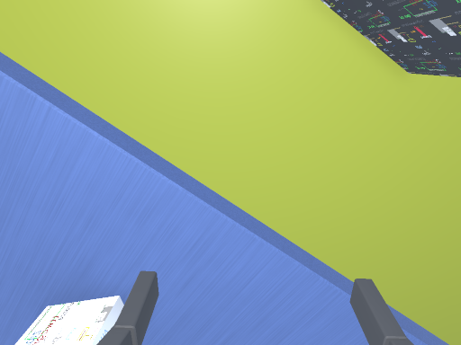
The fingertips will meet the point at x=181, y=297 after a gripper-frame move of 2 inches to the left, 4 inches down and 3 inches forward.
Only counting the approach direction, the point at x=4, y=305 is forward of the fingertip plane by 4 inches.
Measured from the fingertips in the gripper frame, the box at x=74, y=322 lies 6 inches to the left, 4 inches down and 3 inches forward.
